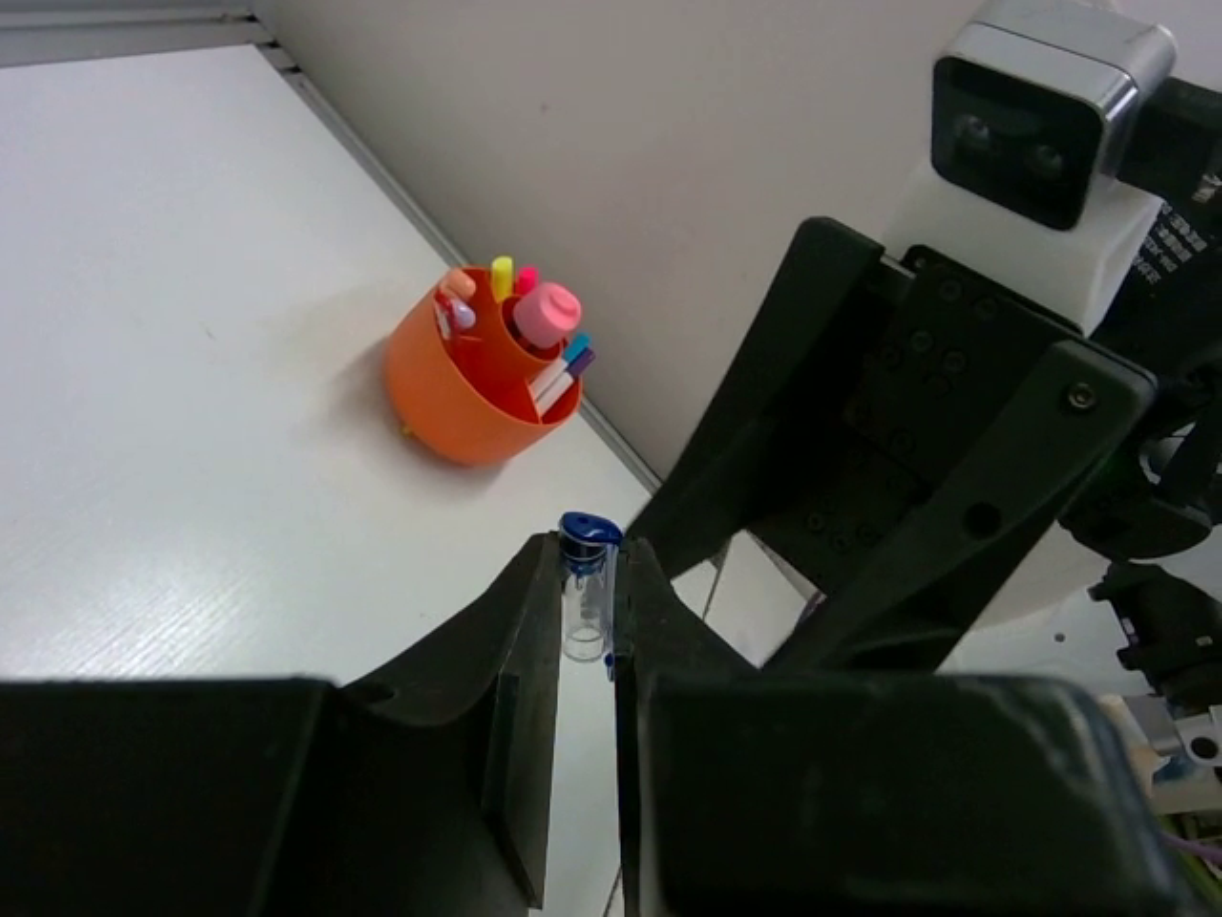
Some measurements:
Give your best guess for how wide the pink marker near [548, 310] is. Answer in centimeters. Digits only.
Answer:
5.2
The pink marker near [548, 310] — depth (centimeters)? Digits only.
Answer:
55.4
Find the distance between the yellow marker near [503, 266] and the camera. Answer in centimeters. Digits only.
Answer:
60.7
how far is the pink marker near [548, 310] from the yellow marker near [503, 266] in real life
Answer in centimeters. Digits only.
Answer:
8.2
